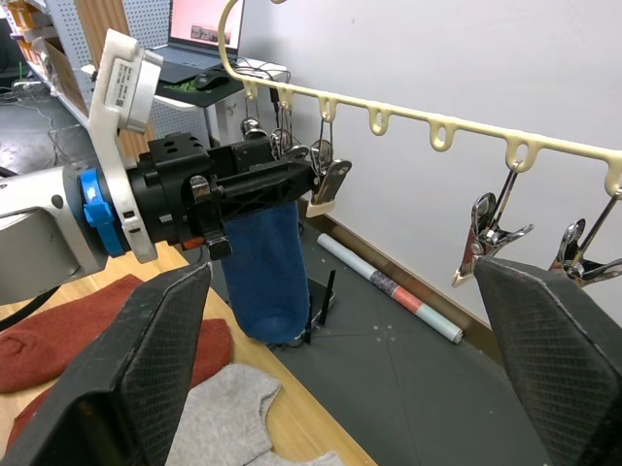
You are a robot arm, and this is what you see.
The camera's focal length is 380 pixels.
In this image, the depth of pixel [184, 86] is roughly 1042 mm.
The Euclidean distance from pixel [34, 368] to pixel [140, 79] measures 303 mm.
Along the camera's viewing axis, pixel [2, 366] is 332 mm out.
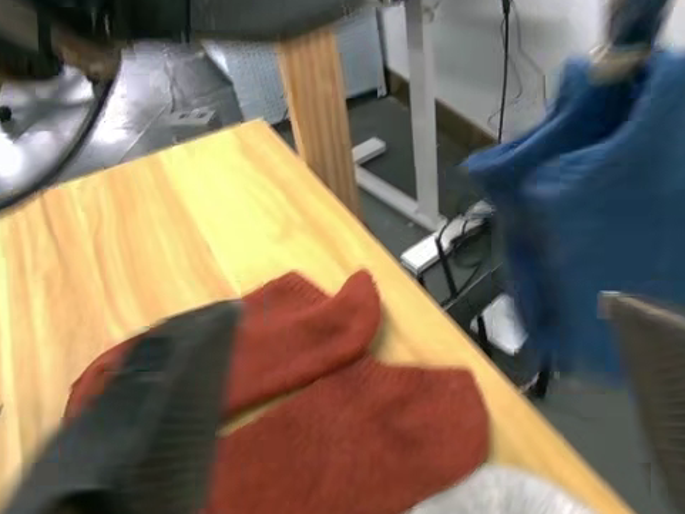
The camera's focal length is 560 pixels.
In this image, the depth of pixel [23, 480] is roughly 63 mm.
The Euclidean distance from pixel [507, 471] to pixel [23, 480] measures 246 mm.
Along the camera's viewing axis, pixel [369, 420] is 290 mm out.
